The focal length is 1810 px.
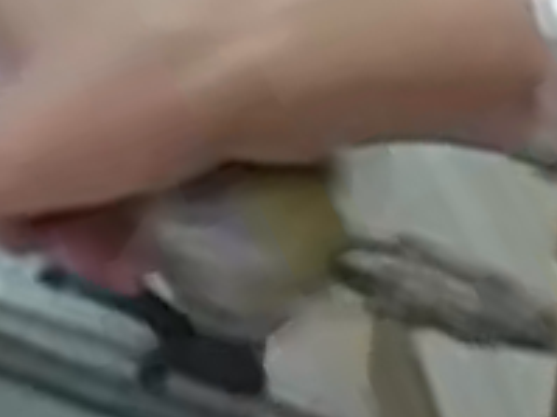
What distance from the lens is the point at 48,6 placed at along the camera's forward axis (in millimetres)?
421

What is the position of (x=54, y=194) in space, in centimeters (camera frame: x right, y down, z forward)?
(-5.2, -0.3, 42.3)

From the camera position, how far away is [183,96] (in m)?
0.41

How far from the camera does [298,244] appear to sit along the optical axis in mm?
442

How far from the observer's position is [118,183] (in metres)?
0.42

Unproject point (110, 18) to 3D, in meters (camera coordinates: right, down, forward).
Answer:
(-0.038, -0.043, 0.411)

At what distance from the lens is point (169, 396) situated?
0.52 m

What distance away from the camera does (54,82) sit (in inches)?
16.25

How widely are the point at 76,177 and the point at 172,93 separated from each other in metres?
0.03

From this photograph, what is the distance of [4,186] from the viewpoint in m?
0.42

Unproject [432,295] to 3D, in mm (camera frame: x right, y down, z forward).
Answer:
(38, 21, 457)

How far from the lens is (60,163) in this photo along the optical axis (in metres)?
0.42

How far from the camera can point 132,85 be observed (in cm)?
40.6

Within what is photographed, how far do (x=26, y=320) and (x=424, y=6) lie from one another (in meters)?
0.17
